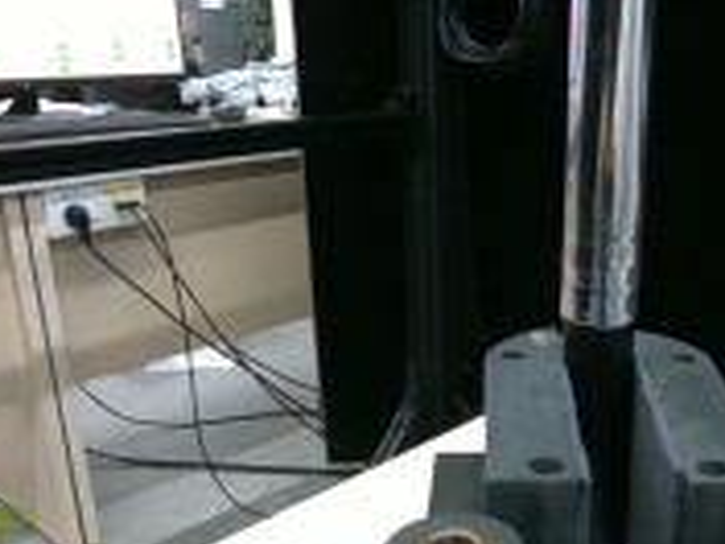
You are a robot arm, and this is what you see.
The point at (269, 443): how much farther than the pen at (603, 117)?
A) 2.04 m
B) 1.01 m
A
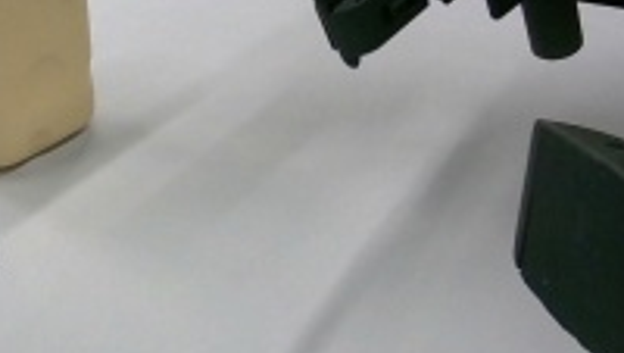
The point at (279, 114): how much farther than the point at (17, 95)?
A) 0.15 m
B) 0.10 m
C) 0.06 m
B
